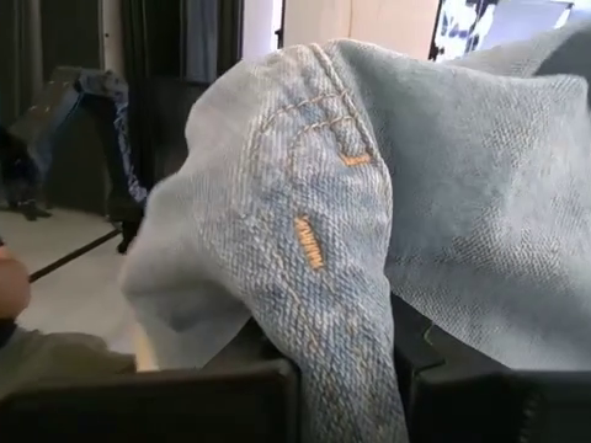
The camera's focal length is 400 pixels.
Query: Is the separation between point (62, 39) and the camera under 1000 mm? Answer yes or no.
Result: no
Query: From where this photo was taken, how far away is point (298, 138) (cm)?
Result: Its depth is about 8.6 cm.
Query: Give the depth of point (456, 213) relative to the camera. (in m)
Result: 0.126 m from the camera.
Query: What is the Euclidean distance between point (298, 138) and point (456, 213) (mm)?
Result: Roughly 66 mm in a straight line.
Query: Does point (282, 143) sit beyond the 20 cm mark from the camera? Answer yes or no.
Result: no
